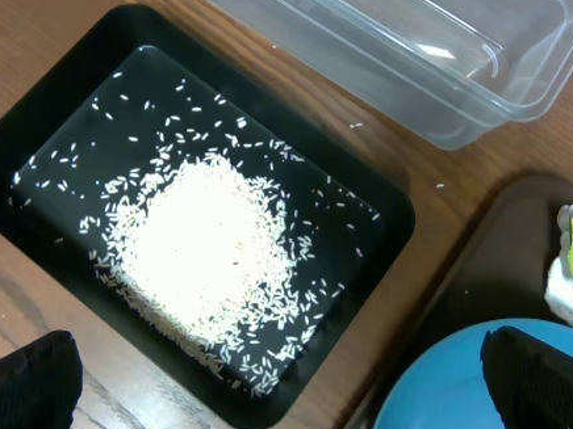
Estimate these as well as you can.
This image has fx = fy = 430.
Would the centre of the photo get closer to the black tray at (132, 30) if the black tray at (132, 30) were nudged slightly rightward? -> yes
Should a person facing the camera turn right to look at the black tray at (132, 30)? -> yes
